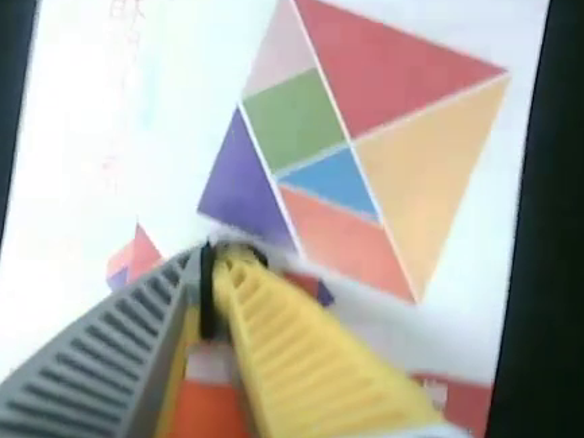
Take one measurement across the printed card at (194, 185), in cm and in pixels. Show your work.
Real span ≈ 12.1 cm
Edges: (15, 166), (515, 221)
Span in the image = √((515 - 15)² + (221 - 166)²) = 503 px
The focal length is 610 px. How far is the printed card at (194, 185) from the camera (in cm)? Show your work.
Distance = focal length · real span / span in the image = 610 · 12.1 / 503 = 14.7 cm
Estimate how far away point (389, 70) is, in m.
0.14
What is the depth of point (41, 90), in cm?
15.5
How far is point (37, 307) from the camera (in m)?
0.16
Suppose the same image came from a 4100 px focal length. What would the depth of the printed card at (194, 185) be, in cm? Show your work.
Distance = focal length · real span / span in the image = 4100 · 12.1 / 503 = 98.6 cm
